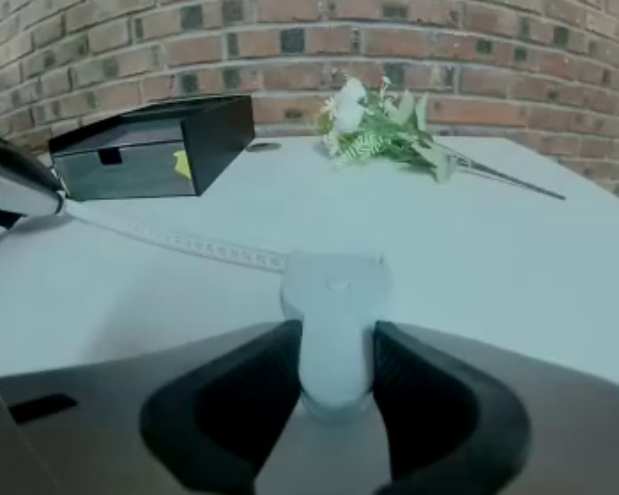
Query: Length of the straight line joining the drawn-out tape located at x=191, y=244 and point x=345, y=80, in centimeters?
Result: 37.5 cm
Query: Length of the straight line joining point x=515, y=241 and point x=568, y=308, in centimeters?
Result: 7.1 cm
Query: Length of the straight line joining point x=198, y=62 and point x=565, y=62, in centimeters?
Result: 73.0 cm
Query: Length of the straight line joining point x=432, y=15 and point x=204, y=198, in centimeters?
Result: 45.9 cm
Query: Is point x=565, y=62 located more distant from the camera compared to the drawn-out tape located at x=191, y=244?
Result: yes
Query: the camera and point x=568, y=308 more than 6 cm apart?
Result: yes
